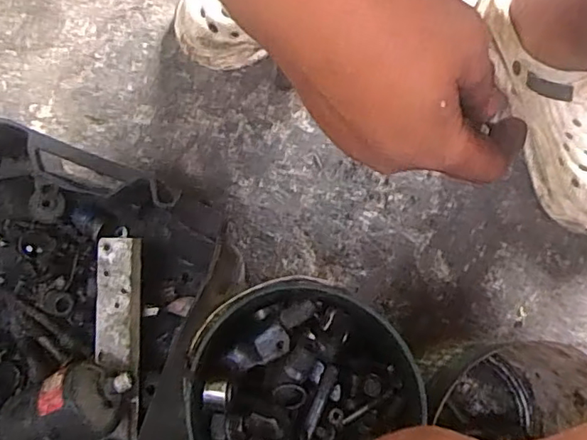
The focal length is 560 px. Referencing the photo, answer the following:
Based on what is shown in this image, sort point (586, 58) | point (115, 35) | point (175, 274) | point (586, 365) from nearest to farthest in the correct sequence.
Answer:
point (586, 365) < point (586, 58) < point (175, 274) < point (115, 35)

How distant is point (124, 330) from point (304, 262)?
0.204 metres

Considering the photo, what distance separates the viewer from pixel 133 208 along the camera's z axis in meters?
0.599

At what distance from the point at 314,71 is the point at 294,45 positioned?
0.015 m

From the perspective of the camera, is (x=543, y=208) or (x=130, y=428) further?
(x=543, y=208)

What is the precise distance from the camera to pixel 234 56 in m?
0.653

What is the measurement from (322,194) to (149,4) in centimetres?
32.1

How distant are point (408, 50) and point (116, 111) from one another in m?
0.493

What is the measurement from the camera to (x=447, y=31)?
24.7 cm

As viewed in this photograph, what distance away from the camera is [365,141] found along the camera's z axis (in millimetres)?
280

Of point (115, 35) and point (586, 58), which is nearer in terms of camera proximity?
point (586, 58)

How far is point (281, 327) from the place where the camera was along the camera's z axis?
0.447 metres

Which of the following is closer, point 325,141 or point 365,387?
point 365,387

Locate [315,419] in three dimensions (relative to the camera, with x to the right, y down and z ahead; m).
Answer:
(0.017, 0.156, 0.440)

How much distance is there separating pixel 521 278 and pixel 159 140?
43.7cm

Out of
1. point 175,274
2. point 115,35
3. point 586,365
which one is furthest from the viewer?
point 115,35

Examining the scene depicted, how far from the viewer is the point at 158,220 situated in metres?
0.612

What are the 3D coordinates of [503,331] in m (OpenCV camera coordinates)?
(0.227, 0.121, 0.613)

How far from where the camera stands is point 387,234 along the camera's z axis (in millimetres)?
634

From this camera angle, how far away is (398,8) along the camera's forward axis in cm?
24.3

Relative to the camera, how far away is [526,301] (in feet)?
2.025

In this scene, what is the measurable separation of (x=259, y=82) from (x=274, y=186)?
129 millimetres

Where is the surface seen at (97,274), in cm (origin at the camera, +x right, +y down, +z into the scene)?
(-20.2, 5.6, 57.3)
